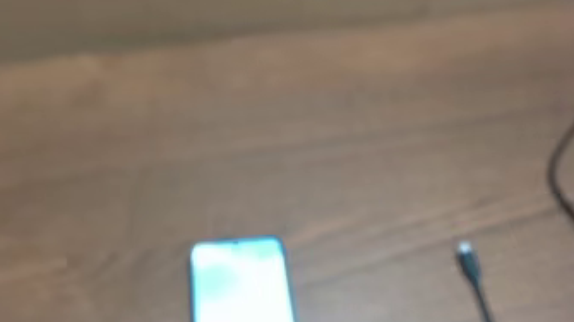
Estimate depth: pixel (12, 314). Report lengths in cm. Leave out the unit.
40.9
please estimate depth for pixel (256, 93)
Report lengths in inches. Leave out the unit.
22.5
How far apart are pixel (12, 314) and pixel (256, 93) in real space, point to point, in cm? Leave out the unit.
30.6
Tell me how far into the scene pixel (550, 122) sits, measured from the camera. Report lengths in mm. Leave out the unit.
571
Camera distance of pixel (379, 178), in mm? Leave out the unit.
513
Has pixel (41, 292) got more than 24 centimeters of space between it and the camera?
yes
